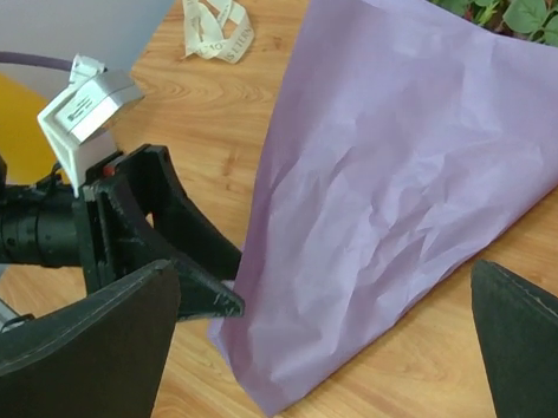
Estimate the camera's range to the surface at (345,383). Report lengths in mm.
~415 mm.

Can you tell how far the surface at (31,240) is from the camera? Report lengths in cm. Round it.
~34 cm.

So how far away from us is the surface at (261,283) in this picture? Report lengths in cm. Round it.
~44 cm.

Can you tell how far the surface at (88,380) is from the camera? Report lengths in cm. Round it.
~10 cm.

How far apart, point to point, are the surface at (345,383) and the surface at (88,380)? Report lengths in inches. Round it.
~14 in.

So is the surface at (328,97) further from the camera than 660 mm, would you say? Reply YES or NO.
NO.

